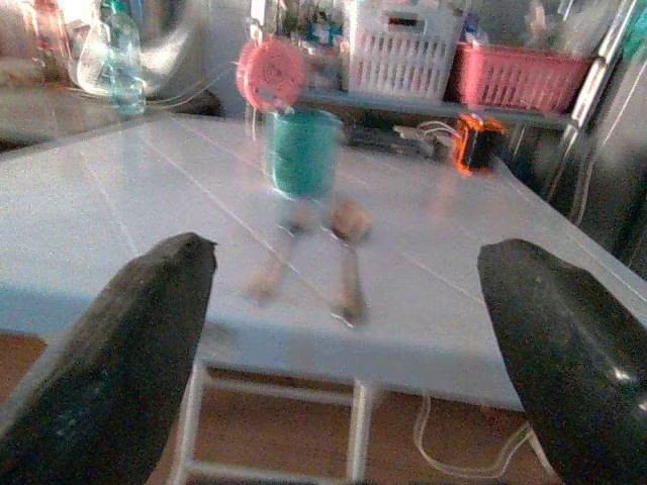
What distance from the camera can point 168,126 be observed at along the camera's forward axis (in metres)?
0.83

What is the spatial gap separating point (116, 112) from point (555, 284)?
102.7 cm

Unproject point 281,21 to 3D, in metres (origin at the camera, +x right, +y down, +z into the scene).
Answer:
(-0.106, -0.529, 0.994)

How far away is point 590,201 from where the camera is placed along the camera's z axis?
2.879 ft

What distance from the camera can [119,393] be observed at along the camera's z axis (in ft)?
0.19

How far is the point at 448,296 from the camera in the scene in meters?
0.33

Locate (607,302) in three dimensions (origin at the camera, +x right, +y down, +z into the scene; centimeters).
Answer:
(4.8, 1.1, 6.8)

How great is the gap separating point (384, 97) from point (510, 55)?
27.1cm

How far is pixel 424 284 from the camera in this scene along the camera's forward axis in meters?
0.35

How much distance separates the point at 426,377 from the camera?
0.921ft

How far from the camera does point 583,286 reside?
0.07m

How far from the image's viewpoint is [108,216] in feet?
1.30

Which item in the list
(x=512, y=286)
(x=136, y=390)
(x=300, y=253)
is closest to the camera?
(x=136, y=390)

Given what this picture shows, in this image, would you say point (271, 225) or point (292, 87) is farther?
point (292, 87)

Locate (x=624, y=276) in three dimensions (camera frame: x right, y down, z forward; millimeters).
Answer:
(299, 39, 404)

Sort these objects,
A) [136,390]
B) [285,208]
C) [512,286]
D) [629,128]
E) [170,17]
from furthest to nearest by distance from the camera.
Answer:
[170,17] > [629,128] > [285,208] > [512,286] > [136,390]

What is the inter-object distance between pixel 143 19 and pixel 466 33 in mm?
801

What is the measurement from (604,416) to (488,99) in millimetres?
962

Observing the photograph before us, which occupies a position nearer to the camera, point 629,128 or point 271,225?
point 271,225

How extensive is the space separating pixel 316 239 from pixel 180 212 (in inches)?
5.84

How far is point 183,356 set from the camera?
7.9cm

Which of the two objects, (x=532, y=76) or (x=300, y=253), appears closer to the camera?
(x=300, y=253)

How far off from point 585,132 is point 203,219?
883 millimetres
